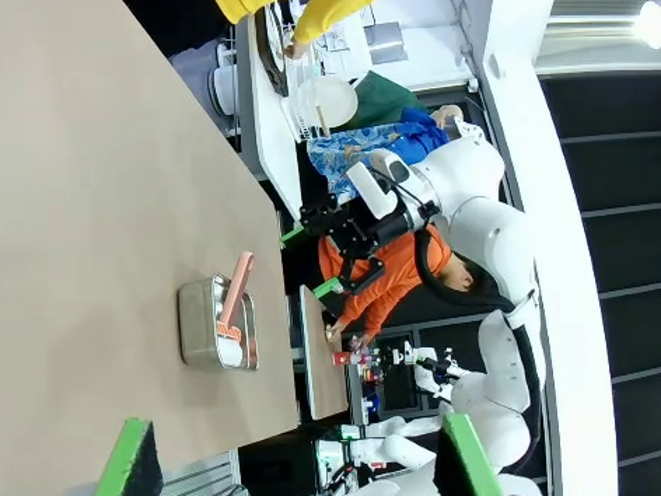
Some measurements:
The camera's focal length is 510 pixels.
Prompt: Which object, point 580,488 or the pan seen at 210,325, has more distance to the camera? Tell me briefly.
Response: Point 580,488 is the farther one.

Prompt: Say the depth of point 560,435. Give it in m. Tell me briefly.
Response: That's 4.18 metres.

Prompt: Depth check: which is nearer the camera, point 549,430 or point 312,168? Tell me briefly.
Response: Point 312,168, by the look of it.

Prompt: Report the depth value at point 625,486. Give it in m. Tell me briefly.
Response: Its depth is about 3.93 metres.

Prompt: What's the depth to point 357,45? Give it in m. Tell me briefly.
Response: It's about 4.48 metres away.

